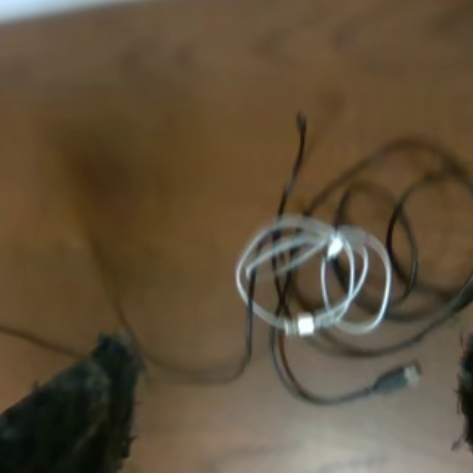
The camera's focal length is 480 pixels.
From the fingertips, the distance to the small plug at (404,376) comes to 15.0 inches.
